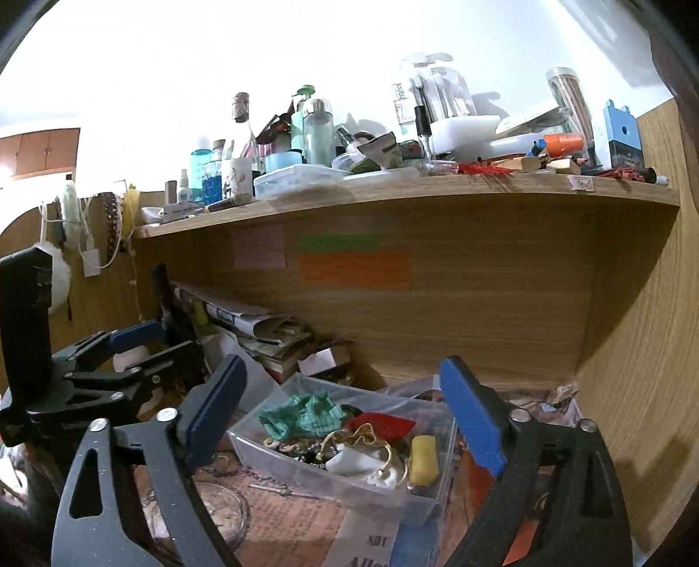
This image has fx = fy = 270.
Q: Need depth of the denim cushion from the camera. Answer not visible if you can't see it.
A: not visible
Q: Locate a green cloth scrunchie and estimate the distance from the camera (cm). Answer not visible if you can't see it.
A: column 306, row 417, 32 cm
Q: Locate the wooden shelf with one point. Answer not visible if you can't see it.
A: column 393, row 192
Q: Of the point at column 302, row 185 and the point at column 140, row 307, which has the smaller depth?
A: The point at column 302, row 185
